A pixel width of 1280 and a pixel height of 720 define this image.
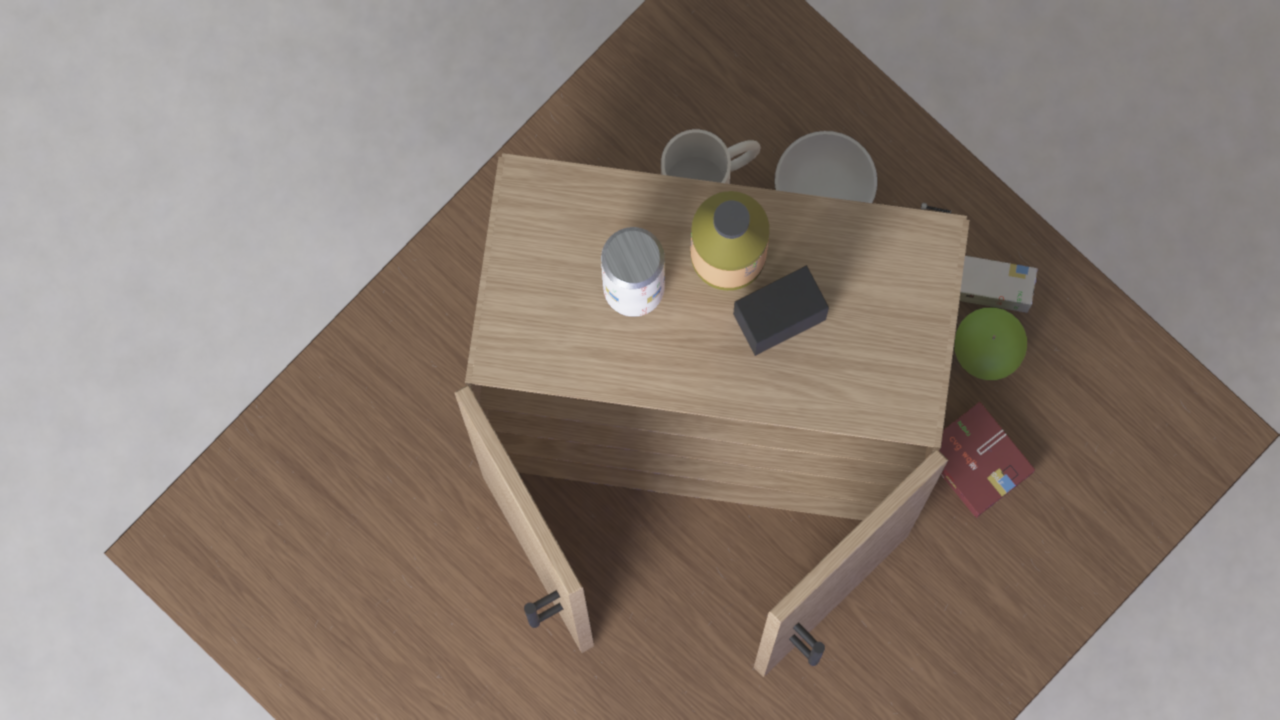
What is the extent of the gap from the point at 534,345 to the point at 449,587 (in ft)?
1.880

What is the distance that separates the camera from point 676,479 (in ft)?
12.420

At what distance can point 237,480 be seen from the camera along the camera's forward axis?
3793 mm

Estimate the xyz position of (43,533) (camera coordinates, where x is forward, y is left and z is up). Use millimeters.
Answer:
(4725, 749, -218)

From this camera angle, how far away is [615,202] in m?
3.284

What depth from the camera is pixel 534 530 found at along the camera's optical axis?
10.618 feet

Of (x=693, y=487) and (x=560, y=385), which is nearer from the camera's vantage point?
(x=560, y=385)

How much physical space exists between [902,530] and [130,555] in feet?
2.577

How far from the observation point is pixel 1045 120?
4.807 meters

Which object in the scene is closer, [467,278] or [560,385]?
[560,385]

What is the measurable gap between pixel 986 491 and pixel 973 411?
0.082 metres

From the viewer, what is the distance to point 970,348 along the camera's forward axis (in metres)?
3.751

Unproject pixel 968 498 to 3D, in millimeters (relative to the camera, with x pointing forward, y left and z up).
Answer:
(3758, -328, -138)

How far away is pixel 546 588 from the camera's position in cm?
373.3

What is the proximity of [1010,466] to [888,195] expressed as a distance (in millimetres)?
308

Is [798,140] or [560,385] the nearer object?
[560,385]

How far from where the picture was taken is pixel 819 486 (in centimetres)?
364.8
